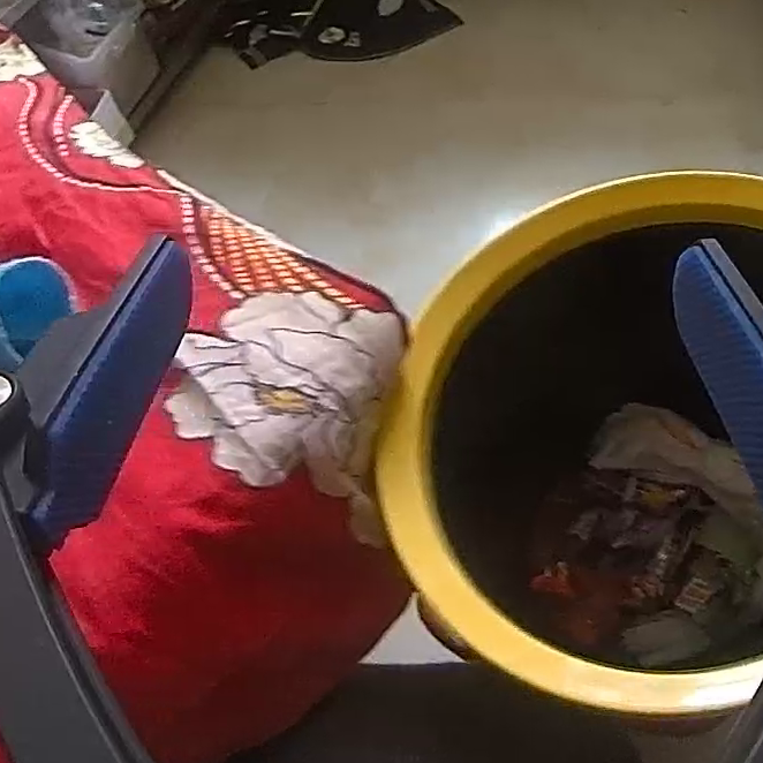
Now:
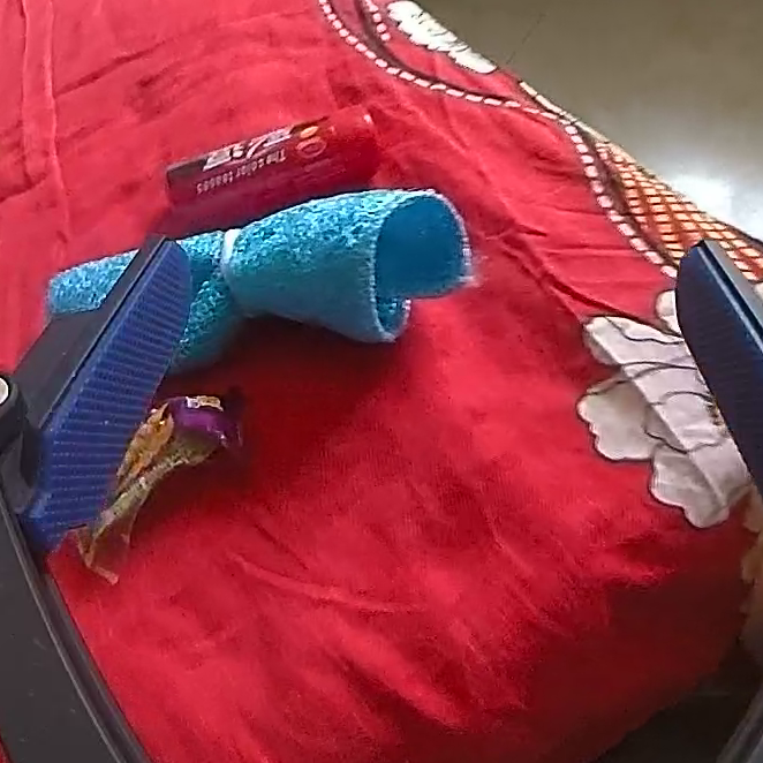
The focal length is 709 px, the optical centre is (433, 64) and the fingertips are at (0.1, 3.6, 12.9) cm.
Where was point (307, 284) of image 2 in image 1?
out of view
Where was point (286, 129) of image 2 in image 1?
out of view
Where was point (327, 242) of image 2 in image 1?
out of view
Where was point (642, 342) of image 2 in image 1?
[207, 349]
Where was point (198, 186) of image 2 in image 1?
out of view
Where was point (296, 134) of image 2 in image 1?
out of view
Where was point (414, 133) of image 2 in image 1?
[71, 223]
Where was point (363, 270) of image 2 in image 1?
out of view
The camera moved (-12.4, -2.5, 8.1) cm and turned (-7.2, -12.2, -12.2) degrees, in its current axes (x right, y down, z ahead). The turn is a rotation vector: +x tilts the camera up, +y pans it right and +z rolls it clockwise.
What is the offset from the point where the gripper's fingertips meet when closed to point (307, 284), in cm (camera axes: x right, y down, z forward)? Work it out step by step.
Same point in image 1: out of view, so can't triangulate
Estimated depth ≈ 21.0 cm
Right of the camera ≈ -3.9 cm
Down from the camera ≈ 6.8 cm
Offset = (right, down, depth) − fingertips = (-3.9, 6.8, 21.0) − (0.1, 3.6, 12.9) = (-4.0, 3.2, 8.1) cm
Would the fingertips close on that exact spot? no
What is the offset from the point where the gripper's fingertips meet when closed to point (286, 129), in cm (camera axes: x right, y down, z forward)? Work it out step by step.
Same point in image 1: out of view, so can't triangulate
Estimated depth ≈ 29.5 cm
Right of the camera = (x − centre x) × depth ÷ focal length = (286 − 433) × 29.5 ÷ 709 = -6.1 cm
Down from the camera = (y − centre y) × depth ÷ focal length = (129 − 64) × 29.5 ÷ 709 = 2.7 cm
Offset = (right, down, depth) − fingertips = (-6.1, 2.7, 29.5) − (0.1, 3.6, 12.9) = (-6.2, -0.9, 16.6) cm
Would the fingertips close on that exact spot? no
